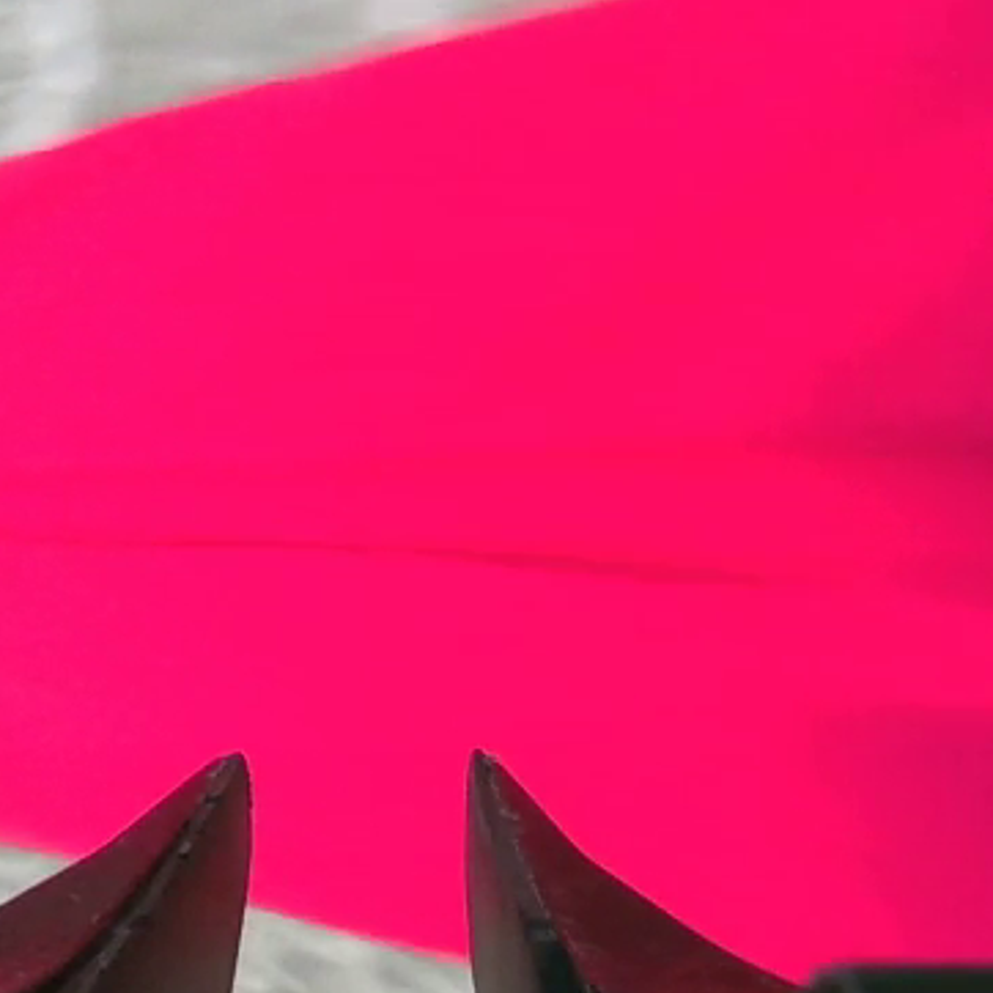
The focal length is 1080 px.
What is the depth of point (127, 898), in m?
0.094
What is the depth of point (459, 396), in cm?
26.9
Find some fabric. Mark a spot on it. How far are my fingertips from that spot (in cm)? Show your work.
Where the fingertips would meet: at (353, 784), depth ≈ 14.9 cm
Fabric: at (703, 410), depth ≈ 24.0 cm
Ahead = object depth − fingertip depth = 24.0 − 14.9 = 9.1 cm
Right of the fingertips ≈ 7.5 cm
Down from the fingertips ≈ -7.2 cm
Straight-line distance = √(ahead² + right² + down²) = √(9.1² + 7.5² + (-7.2)²) = 13.8 cm
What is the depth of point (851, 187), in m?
0.217
